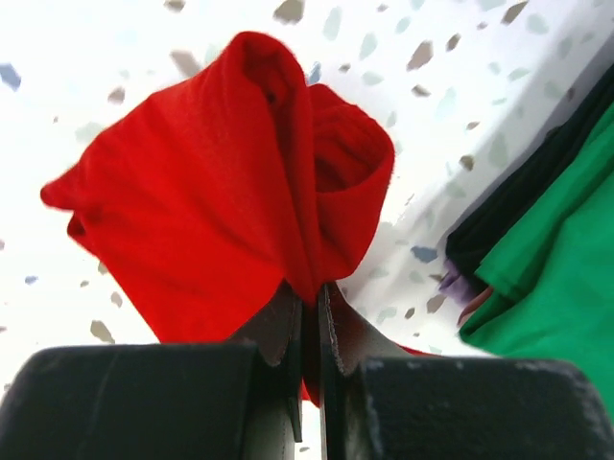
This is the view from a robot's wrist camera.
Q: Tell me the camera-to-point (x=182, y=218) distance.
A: 21.5 centimeters
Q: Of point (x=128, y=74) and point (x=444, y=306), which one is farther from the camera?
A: point (x=444, y=306)
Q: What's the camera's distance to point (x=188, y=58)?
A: 24.1 centimeters
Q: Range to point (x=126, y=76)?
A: 24.2 centimeters
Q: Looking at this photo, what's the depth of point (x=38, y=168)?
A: 25.5 centimeters
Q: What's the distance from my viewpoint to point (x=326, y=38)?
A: 24.2 centimeters
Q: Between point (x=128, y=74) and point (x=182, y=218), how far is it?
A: 10.9 centimeters
